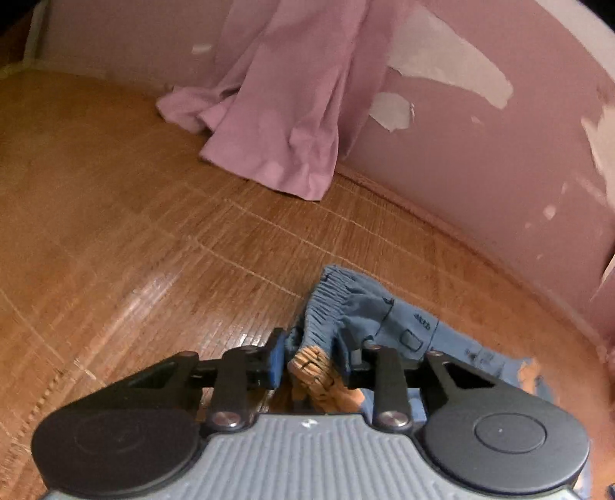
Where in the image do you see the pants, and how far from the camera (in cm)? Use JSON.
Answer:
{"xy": [369, 312], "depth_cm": 18.9}

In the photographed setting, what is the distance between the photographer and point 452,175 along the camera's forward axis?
445mm

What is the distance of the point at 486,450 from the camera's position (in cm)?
4.4

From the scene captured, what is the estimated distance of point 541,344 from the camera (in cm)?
32.8

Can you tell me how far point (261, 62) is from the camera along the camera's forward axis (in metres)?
0.331

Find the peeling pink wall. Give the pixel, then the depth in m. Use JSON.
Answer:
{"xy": [481, 154], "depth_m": 0.408}

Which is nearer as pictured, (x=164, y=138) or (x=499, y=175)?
(x=164, y=138)

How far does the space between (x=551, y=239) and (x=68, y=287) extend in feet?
2.417

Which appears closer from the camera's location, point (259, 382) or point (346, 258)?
point (259, 382)

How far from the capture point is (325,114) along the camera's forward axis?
36.0 cm

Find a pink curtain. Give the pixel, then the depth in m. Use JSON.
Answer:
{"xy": [285, 115], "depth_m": 0.353}

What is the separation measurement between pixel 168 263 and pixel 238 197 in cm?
11.1

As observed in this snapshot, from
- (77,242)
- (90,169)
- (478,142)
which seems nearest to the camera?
(77,242)

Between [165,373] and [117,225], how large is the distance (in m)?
0.172

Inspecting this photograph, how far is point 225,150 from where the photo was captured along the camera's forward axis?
0.313m

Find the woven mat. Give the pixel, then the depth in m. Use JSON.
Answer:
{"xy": [135, 239], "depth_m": 0.192}

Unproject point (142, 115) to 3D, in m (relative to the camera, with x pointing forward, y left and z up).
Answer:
(0.329, 0.254, 0.224)

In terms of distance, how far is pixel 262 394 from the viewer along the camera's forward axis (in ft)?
0.483

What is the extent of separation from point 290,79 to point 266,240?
25.1cm

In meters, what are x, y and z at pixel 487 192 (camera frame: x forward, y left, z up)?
(0.441, -0.324, 0.132)

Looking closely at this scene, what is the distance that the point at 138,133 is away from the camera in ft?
0.953
